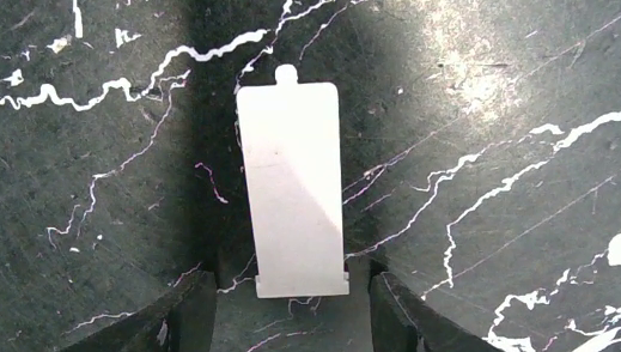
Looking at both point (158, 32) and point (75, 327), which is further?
point (75, 327)

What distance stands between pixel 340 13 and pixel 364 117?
0.03 m

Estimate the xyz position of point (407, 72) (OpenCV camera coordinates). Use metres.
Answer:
(0.023, -0.024, 0.124)

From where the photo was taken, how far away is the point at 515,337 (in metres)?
0.16

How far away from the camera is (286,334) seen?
158 mm

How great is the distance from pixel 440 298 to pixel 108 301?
10.0cm

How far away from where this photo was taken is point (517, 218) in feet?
0.46

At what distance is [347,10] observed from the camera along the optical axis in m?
0.12

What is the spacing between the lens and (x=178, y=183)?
13.7cm

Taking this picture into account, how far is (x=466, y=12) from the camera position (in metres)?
0.12

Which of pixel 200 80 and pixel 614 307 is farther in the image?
pixel 614 307

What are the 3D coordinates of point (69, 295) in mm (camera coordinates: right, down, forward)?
(-72, 36, 153)

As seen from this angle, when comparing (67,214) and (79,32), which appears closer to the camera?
(79,32)

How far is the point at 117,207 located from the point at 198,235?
0.89 inches

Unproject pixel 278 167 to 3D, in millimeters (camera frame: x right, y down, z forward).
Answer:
(-8, -2, 131)

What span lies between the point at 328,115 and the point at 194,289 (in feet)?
0.17

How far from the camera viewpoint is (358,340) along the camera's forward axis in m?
0.16

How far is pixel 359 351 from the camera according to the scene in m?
0.16

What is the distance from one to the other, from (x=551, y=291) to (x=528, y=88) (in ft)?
0.21

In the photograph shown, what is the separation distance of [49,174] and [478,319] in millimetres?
129

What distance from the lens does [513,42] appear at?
12.1 cm
